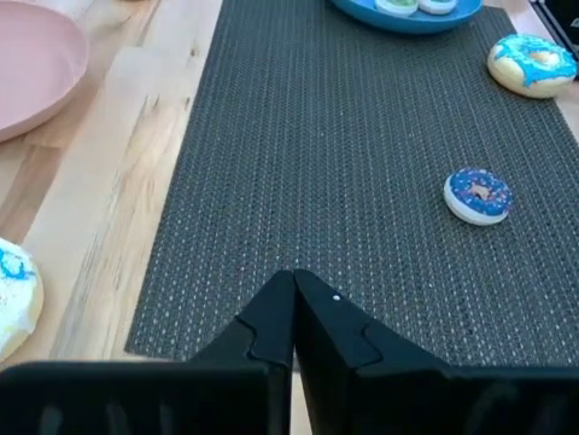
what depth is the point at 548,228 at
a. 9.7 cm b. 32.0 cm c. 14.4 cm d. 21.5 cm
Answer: b
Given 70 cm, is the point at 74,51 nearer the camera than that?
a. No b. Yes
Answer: b
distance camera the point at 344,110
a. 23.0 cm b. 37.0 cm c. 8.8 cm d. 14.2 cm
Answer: b
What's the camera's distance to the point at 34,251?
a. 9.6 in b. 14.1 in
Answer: a
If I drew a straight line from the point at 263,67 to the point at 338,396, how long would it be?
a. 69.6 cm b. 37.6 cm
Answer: b
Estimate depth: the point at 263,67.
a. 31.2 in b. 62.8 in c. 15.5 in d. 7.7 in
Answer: c
